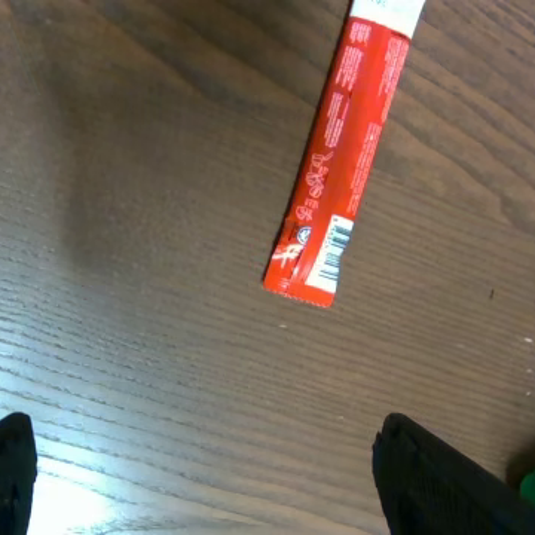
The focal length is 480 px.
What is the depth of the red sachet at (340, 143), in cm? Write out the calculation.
Real span ≈ 3.1 cm
Opposite edges: (309, 134), (375, 155)
Span in pixels = √((375 − 309)² + (155 − 134)²) = 69 px
Depth = focal length × real span ÷ span in pixels = 480 × 3.1 ÷ 69 = 21.6 cm
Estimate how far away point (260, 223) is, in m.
0.21
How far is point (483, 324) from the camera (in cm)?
25.2
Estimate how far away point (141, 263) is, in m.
0.20
